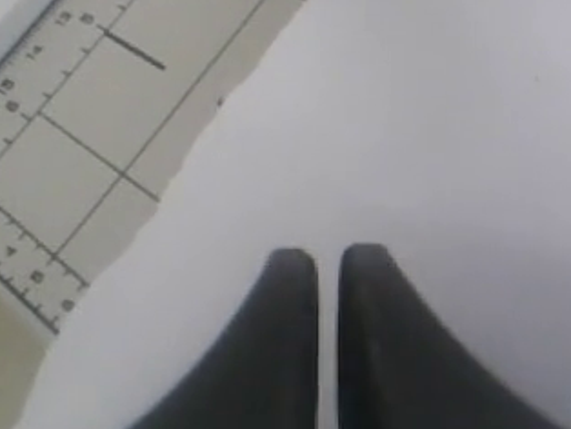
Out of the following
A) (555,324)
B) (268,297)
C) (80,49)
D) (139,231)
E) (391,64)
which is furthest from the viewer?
(80,49)

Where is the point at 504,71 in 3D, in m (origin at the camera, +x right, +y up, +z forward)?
(0.035, 0.023, 0.138)

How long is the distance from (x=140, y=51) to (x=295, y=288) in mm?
102

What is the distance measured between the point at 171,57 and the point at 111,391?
72 mm

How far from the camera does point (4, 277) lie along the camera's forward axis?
0.179 m

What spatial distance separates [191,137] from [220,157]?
0.067 ft

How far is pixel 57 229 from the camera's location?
17.9cm

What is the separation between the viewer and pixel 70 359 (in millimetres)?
156

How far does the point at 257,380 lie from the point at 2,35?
0.473 ft

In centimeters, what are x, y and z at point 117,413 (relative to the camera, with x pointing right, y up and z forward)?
(-2.7, -3.2, 14.8)

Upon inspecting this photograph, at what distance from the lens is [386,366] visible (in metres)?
0.085

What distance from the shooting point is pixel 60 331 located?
0.166 meters

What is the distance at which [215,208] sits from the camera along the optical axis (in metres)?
0.152

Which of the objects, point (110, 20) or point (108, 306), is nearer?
point (108, 306)

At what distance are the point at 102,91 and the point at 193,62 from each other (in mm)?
22

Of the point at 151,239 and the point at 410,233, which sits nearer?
the point at 410,233

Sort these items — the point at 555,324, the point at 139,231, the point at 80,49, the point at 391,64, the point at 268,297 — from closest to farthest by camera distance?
the point at 268,297, the point at 555,324, the point at 391,64, the point at 139,231, the point at 80,49

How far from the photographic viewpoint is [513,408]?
0.078 metres

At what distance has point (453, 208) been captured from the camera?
0.134m

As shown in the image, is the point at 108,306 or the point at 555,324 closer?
the point at 555,324

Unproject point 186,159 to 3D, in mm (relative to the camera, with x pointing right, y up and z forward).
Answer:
(-19, 11, 169)

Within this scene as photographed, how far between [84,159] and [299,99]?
0.177 feet

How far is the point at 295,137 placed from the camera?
0.150m
